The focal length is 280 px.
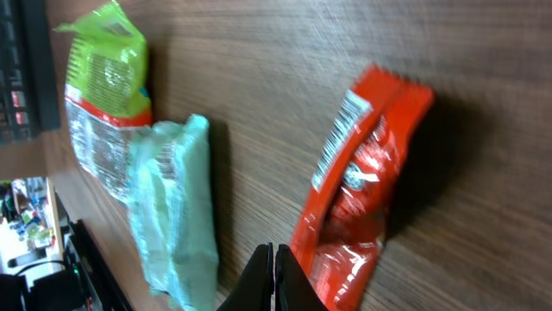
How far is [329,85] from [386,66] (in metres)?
0.02

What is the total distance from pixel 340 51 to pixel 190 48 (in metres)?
0.10

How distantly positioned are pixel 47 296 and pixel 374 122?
1.638 ft

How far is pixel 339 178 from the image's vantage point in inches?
3.39

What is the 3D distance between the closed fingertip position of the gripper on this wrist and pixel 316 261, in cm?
2.2

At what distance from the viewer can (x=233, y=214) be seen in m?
0.16

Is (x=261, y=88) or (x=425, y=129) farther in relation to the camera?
(x=261, y=88)

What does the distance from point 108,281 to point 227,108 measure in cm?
39.5

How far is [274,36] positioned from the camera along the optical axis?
4.71 inches

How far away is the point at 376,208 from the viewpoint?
0.277 feet

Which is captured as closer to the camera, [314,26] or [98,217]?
[314,26]

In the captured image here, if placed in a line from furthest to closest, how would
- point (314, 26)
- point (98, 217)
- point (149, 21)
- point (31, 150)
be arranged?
point (31, 150) > point (98, 217) > point (149, 21) > point (314, 26)

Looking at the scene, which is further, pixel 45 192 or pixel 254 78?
pixel 45 192

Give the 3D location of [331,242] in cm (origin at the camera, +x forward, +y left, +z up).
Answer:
(9.6, -2.0, -3.0)

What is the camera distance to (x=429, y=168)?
0.09 metres

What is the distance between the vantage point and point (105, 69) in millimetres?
202

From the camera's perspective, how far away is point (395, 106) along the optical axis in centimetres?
7.7

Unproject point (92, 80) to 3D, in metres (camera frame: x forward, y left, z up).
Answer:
(0.216, 0.140, 0.058)

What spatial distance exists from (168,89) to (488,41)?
7.02 inches

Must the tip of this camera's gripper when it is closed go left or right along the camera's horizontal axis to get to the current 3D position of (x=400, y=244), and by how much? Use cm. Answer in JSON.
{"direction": "right", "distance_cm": 4.3}

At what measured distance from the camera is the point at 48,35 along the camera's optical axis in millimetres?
462

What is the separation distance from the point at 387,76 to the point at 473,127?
0.089 ft

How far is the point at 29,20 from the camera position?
0.44 meters

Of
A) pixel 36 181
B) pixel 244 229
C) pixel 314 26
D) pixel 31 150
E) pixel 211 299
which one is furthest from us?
pixel 36 181

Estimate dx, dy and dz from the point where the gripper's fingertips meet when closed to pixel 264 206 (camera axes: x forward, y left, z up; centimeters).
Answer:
(4.6, 0.4, 0.9)

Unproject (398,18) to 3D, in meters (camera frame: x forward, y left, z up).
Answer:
(0.084, -0.038, 0.041)

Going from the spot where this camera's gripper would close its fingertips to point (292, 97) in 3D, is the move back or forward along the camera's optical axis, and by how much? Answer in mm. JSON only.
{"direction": "forward", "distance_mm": 23}
